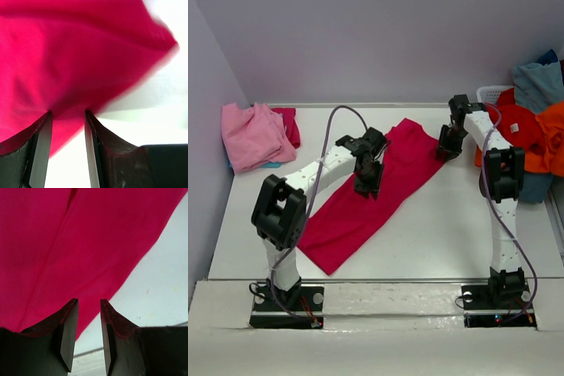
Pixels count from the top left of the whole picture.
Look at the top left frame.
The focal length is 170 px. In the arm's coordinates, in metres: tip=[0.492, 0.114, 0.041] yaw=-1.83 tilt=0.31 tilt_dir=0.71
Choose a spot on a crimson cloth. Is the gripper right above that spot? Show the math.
Crimson cloth: pixel (22, 65)
Going straight down, the gripper lands at: (68, 114)
Offset right in the picture: about -0.033 m
Offset up in the picture: about 0.046 m
Picture right, in the arm's axes = (cos(yaw), sin(yaw)) = (cos(-1.83), sin(-1.83)) = (-0.256, -0.967)
Picture up, in the arm's axes = (-sin(yaw), cos(yaw)) = (0.967, -0.256)
Move = offset right * picture right + offset up * picture up = -0.033 * (-0.256, -0.967) + 0.046 * (0.967, -0.256) = (0.053, 0.020) m
Goal = tip + move = (0.492, 0.114) + (0.053, 0.020) = (0.545, 0.134) m
Length of the move = sqrt(0.053^2 + 0.020^2) = 0.057 m
Lined up (within 0.02 m)? 0.057 >= 0.02, so no
